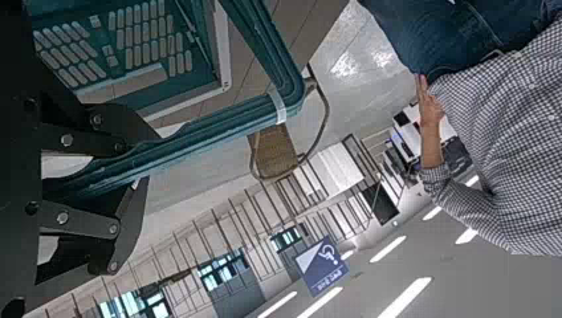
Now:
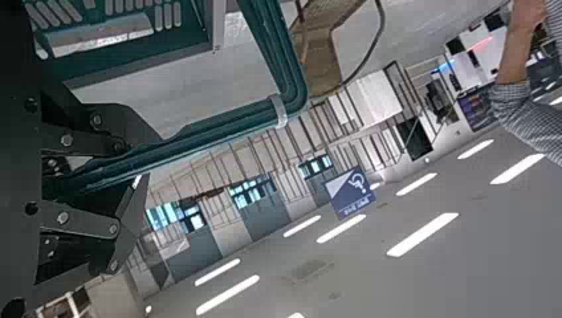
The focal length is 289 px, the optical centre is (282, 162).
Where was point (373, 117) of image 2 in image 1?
[337, 186]
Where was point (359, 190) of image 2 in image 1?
[331, 261]
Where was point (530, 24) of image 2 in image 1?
[436, 117]
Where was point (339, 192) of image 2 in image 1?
[311, 266]
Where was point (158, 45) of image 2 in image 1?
moved
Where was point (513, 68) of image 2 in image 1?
[432, 152]
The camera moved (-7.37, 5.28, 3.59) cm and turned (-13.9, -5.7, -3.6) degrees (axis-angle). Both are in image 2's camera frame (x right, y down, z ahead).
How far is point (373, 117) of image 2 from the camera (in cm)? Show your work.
Match in image 1: (337, 186)
Lens distortion: small
With the camera's turn undone = (337, 186) rotated by (13.9, 5.7, 3.6) degrees = (369, 120)
Parallax in x = 369 - 373 = -4 px, too small to triangulate
Depth ~ 523.6 cm
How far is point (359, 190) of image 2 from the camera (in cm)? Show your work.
Match in image 1: (331, 261)
Lens distortion: small
With the camera's turn undone = (331, 261) rotated by (13.9, 5.7, 3.6) degrees = (354, 192)
Parallax in x = 354 - 359 = -5 px, too small to triangulate
Depth ~ 387.0 cm
